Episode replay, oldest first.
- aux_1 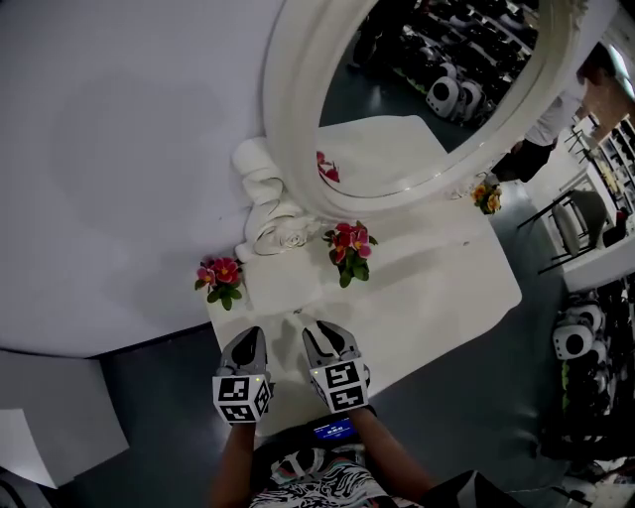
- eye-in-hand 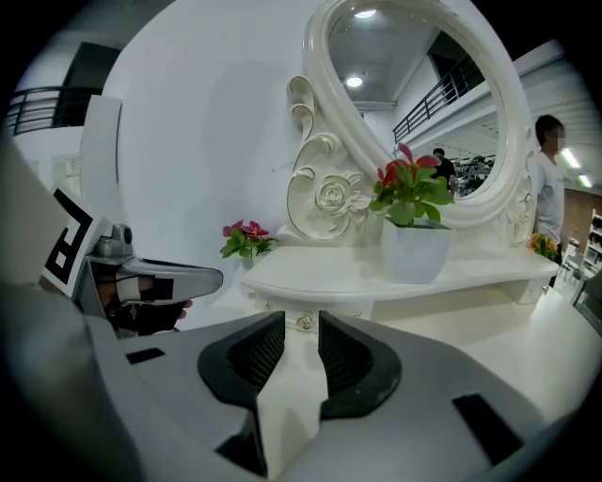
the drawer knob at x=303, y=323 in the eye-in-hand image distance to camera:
183 mm.
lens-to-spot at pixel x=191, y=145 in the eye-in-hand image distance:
285 mm.
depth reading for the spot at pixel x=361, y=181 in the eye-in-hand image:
213 mm.
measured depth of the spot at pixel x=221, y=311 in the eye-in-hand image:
239 mm.
